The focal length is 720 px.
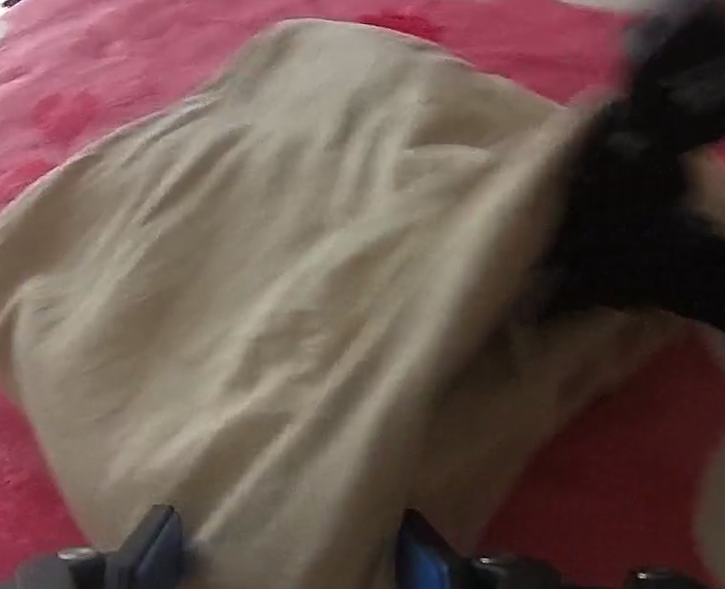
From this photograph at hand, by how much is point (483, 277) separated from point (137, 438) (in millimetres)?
98

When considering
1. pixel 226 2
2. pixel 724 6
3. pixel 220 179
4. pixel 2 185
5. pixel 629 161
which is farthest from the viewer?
pixel 226 2

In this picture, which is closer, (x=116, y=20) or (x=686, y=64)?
(x=686, y=64)

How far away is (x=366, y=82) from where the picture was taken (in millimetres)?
268

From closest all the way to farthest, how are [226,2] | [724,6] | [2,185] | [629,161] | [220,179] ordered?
1. [724,6]
2. [629,161]
3. [220,179]
4. [2,185]
5. [226,2]

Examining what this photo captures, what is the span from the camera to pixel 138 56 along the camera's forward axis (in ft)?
1.620

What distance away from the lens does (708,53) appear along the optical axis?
0.437ft

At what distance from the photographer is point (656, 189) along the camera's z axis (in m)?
0.151

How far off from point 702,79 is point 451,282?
2.90 inches

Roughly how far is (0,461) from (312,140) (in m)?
0.175

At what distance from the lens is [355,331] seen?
171mm

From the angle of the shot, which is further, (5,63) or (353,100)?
(5,63)

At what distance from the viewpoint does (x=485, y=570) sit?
0.325ft

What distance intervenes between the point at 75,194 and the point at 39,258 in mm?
31

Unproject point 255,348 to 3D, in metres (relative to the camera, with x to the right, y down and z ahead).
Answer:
(-0.026, 0.013, 0.177)

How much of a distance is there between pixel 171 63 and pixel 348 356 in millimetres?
377

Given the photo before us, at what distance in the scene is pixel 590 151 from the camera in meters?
0.155

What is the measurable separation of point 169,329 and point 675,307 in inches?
5.57

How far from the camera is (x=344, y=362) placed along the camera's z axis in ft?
0.539

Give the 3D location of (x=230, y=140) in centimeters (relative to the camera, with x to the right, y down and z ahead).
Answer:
(-4.9, -5.9, 26.6)

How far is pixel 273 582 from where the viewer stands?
5.34 inches

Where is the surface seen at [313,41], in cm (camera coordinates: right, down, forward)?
(-2.0, -11.3, 30.6)

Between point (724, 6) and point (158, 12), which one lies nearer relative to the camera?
point (724, 6)
